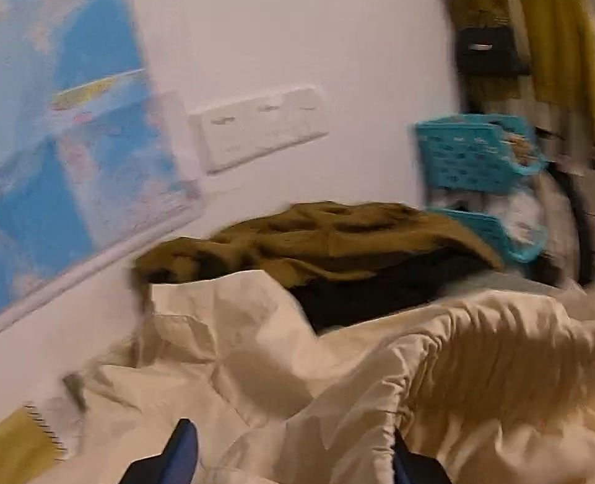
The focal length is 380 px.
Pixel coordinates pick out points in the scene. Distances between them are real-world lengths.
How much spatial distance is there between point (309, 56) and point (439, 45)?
49.1 centimetres

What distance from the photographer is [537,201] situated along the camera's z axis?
84.4 centimetres

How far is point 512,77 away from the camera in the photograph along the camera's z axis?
87.8 cm

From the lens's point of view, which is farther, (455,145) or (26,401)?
(455,145)

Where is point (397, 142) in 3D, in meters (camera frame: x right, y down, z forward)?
(0.206, -0.213, 0.762)

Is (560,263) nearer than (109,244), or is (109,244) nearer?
(109,244)

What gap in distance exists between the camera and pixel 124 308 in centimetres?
43.5

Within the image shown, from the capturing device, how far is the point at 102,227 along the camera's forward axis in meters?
0.404

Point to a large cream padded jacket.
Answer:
(496, 374)

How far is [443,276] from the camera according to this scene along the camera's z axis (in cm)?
41.1

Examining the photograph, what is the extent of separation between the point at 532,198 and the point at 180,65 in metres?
0.838

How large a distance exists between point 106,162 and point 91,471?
0.329 meters

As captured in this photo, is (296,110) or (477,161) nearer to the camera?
(296,110)

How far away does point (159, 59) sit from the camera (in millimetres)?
419

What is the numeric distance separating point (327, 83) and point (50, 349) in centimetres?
57.2

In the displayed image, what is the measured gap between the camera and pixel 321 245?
42.8cm

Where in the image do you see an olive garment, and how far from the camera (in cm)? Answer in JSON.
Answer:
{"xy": [342, 238], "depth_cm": 42.7}

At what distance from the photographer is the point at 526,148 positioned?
0.795 m

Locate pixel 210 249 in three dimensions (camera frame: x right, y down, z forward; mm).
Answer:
(-94, 7, 408)
